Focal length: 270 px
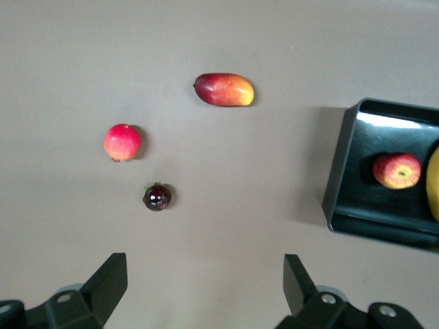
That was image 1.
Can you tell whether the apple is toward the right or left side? Right
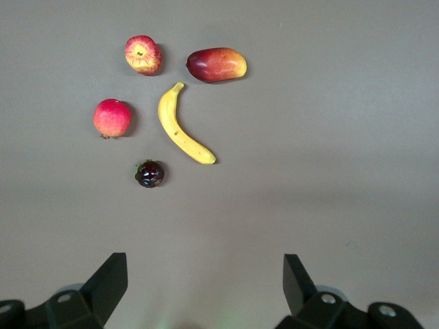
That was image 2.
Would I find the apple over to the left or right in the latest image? Left
